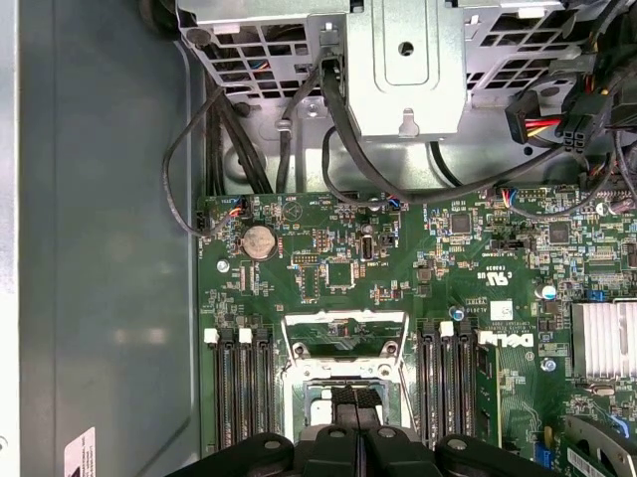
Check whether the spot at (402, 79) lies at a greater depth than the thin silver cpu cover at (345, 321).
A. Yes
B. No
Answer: B.
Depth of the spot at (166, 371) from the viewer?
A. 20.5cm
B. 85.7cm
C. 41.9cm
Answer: A.
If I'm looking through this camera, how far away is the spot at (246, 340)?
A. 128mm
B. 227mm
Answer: B.
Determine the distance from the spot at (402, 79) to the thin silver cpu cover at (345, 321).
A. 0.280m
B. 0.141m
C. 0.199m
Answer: B.
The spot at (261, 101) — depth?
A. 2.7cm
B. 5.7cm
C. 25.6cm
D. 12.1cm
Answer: C.
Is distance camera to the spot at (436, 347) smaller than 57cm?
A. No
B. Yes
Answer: B.
